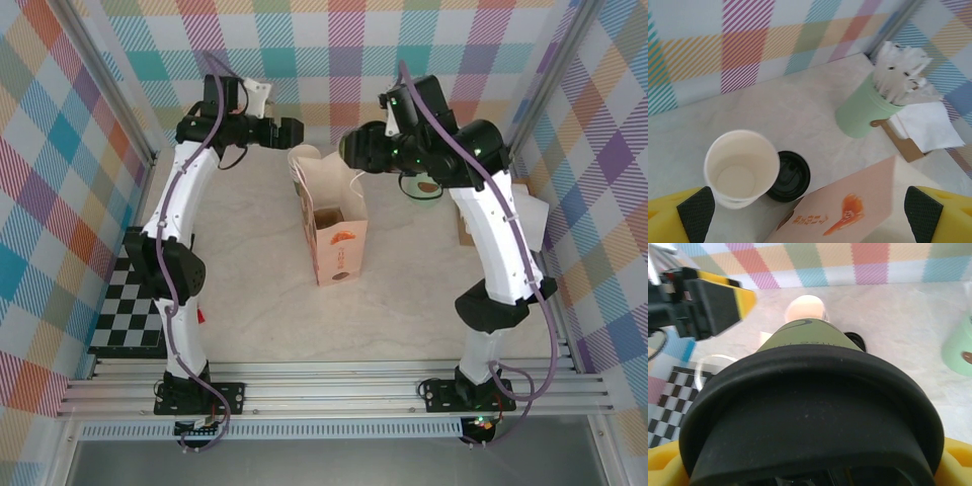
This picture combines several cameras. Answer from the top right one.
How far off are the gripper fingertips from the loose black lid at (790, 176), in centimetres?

around 29.7 centimetres

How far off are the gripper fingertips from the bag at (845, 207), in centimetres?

around 13.3 centimetres

